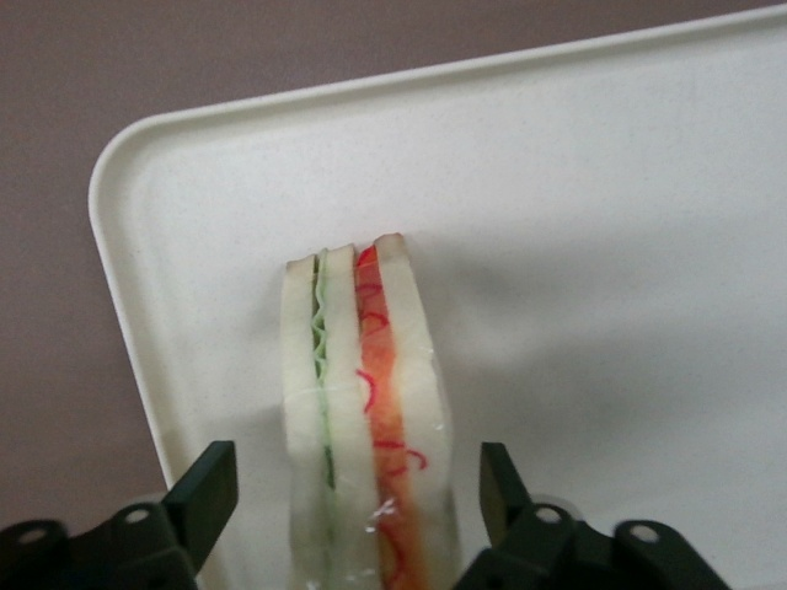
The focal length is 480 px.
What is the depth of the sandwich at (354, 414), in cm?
14.4
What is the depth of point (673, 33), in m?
0.174
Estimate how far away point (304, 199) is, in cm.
18.5
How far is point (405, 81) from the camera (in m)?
0.174
